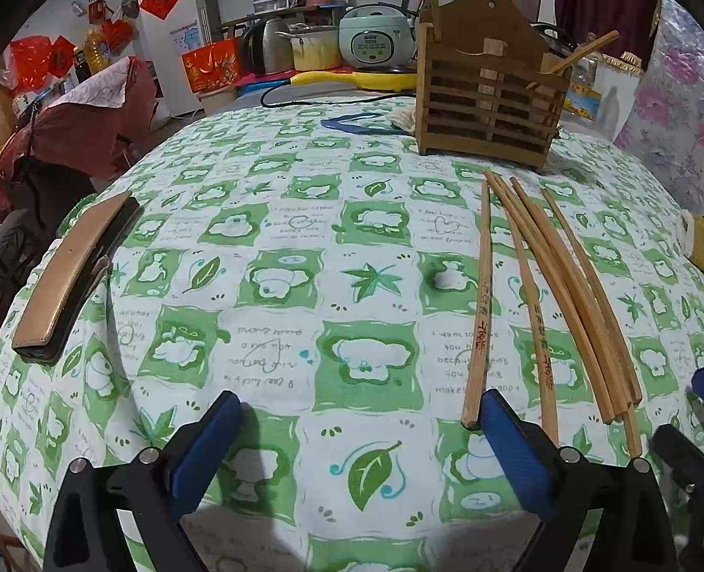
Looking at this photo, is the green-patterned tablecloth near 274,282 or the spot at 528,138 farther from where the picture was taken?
the spot at 528,138
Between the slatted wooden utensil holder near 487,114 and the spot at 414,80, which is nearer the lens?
the slatted wooden utensil holder near 487,114
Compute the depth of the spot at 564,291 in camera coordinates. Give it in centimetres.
about 14.2cm
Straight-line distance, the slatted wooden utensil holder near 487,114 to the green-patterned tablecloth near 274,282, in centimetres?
about 24.5cm
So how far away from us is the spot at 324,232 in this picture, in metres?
about 0.180m
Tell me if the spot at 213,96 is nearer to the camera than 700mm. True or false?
false
